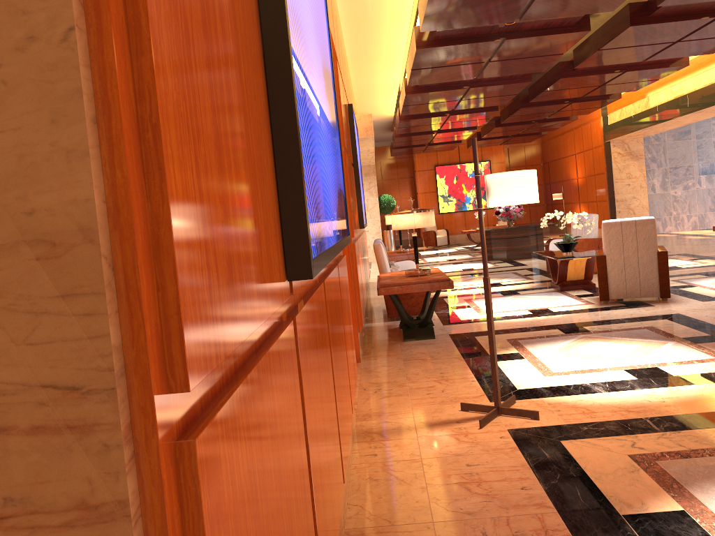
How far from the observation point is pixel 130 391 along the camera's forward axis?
1.97ft

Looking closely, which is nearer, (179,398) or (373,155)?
(179,398)

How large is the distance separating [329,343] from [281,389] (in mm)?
1030

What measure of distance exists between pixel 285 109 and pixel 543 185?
24255 millimetres

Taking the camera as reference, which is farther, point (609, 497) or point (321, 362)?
point (609, 497)

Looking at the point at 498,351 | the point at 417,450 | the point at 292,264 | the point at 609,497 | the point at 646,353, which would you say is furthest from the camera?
the point at 498,351

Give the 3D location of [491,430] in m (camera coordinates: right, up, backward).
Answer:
(0.75, -1.05, -3.46)

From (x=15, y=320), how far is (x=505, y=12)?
6796 mm

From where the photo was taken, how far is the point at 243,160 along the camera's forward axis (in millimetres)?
1018

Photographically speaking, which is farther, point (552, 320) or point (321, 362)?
point (552, 320)

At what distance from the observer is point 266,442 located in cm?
99

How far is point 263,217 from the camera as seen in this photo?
3.78 ft

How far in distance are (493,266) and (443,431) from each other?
958cm

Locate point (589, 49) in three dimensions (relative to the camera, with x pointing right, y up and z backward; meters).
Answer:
(3.40, 2.84, -9.05)

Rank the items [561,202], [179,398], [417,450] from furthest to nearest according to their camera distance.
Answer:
1. [561,202]
2. [417,450]
3. [179,398]

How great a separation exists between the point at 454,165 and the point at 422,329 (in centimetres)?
1659

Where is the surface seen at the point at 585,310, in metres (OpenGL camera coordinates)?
(2.52, -0.74, -6.84)

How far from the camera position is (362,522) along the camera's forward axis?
8.39ft

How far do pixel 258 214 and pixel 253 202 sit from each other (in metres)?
0.04

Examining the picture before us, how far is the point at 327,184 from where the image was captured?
2.11 m

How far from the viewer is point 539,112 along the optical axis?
14.3 m

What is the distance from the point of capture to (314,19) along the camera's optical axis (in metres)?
2.28

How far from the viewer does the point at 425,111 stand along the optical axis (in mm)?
12519
